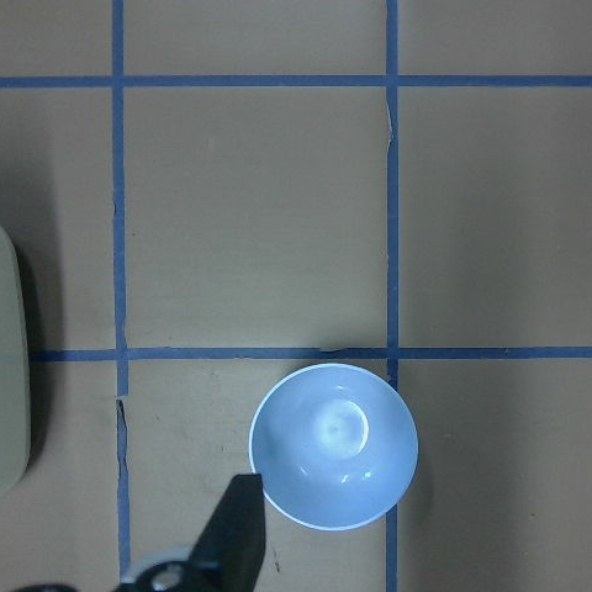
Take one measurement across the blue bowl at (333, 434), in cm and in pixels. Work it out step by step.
Physical size ≈ 13.6 cm
Opposite edges: (296, 371), (371, 520)
Apparent size = sqrt((371 - 296)^2 + (520 - 371)^2) = 167 px
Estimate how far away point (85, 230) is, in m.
0.513
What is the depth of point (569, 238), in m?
0.507
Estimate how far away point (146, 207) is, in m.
0.511
